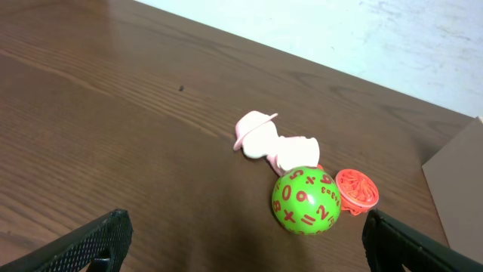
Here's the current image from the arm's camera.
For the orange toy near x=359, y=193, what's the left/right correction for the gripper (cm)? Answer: right by 13.3 cm
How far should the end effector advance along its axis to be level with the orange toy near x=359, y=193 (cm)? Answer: 15.1 cm
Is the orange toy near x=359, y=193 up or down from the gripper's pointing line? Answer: down
